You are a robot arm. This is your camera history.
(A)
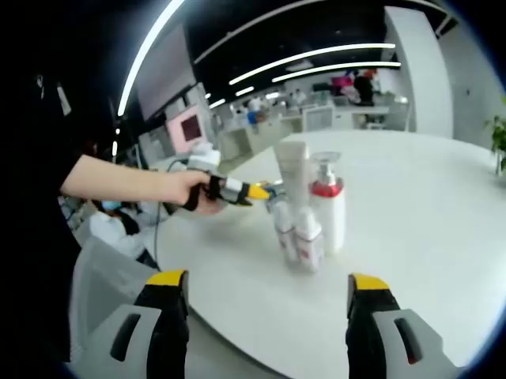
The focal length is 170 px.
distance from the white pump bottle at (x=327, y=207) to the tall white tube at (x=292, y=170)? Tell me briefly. That's roughly 0.07 metres.
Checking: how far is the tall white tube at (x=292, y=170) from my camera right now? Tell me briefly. I'd estimate 0.22 metres.
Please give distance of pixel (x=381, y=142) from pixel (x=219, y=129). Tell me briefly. About 3.51 metres, straight-line.
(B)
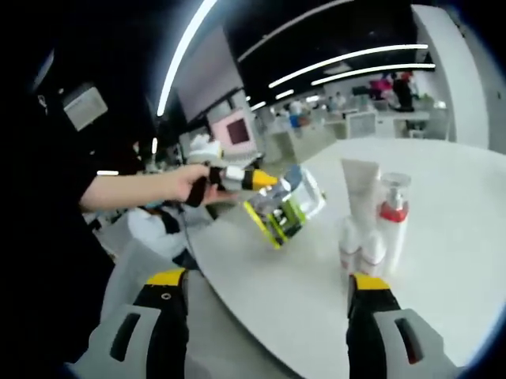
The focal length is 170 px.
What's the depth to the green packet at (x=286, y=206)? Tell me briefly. Its depth is about 0.30 metres.
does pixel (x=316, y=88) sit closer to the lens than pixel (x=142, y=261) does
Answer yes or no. no
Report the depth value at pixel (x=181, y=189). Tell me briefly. Estimated at 0.28 metres.
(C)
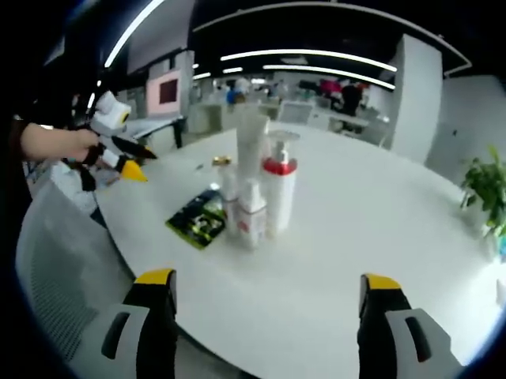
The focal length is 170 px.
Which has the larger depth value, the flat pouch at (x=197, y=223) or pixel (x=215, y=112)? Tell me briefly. Pixel (x=215, y=112) lies farther out.
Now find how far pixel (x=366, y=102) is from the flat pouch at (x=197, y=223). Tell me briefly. Approximately 4.84 metres.
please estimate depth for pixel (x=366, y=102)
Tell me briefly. It's about 3.26 metres away.
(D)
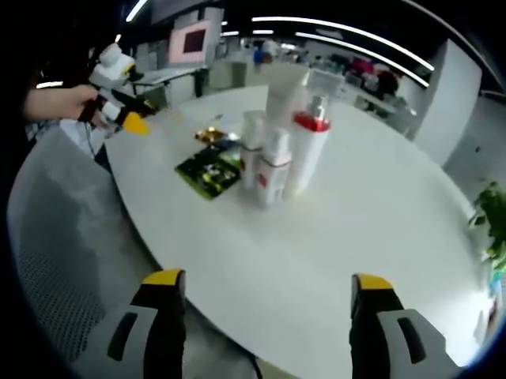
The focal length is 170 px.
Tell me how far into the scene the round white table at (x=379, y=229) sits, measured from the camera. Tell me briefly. Approximately 0.24 metres.
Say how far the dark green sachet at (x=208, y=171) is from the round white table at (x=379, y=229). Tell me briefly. Straight line: 0.32 metres.
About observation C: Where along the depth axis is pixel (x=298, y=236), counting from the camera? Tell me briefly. 0.28 metres or so.
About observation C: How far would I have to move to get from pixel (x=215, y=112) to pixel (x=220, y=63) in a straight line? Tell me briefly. ~2.13 metres
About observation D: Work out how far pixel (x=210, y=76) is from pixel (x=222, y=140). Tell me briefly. Around 3.68 metres.
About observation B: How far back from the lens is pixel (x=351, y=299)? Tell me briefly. Close to 0.07 metres.
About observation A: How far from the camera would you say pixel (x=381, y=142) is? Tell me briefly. Somewhere near 0.62 metres.
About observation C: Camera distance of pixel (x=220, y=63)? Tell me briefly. Around 3.46 metres.
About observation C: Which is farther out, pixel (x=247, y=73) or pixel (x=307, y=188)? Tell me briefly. The more distant is pixel (x=247, y=73).
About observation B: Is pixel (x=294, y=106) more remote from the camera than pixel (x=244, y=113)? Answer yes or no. yes
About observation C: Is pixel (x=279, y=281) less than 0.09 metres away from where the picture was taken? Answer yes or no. no
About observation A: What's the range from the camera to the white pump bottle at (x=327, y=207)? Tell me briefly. Close to 0.20 metres.
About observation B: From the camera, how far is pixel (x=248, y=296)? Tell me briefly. 0.27 metres from the camera.
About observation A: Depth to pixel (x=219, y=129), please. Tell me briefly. Depth: 3.50 metres.
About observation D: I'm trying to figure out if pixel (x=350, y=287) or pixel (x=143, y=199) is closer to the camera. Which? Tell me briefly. Pixel (x=350, y=287), I think.
